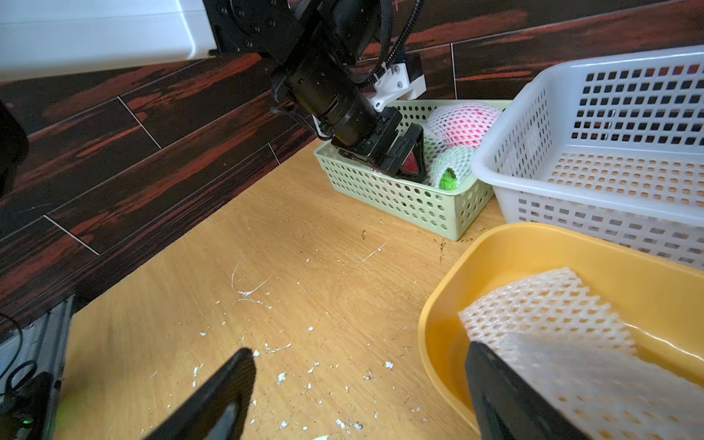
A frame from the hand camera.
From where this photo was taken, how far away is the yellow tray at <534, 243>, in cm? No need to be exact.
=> Its depth is about 22 centimetres.
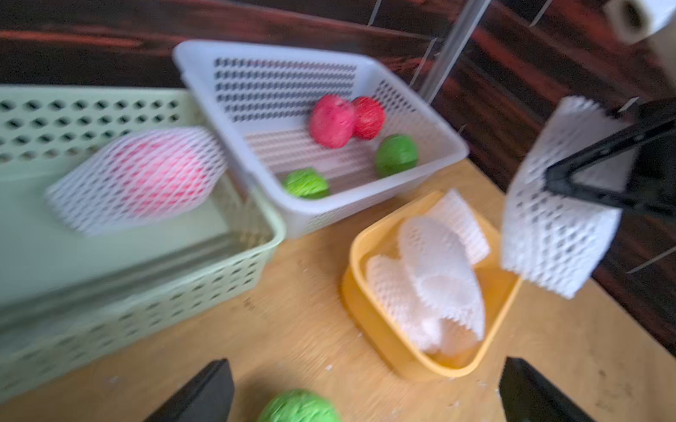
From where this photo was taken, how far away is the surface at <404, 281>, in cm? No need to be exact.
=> Its depth is about 29 centimetres.
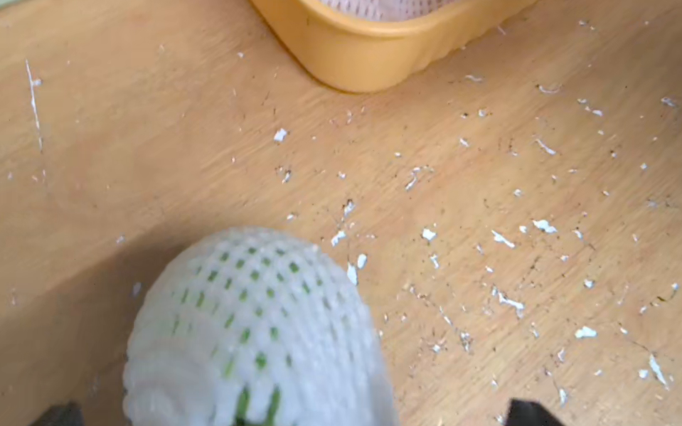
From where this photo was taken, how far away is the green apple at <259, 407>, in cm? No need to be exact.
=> Its depth is about 12 centimetres.
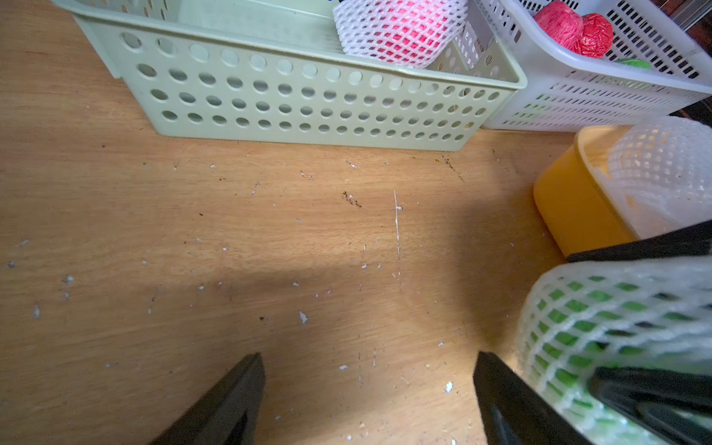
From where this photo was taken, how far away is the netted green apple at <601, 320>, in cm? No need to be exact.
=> Its depth is about 11 centimetres.
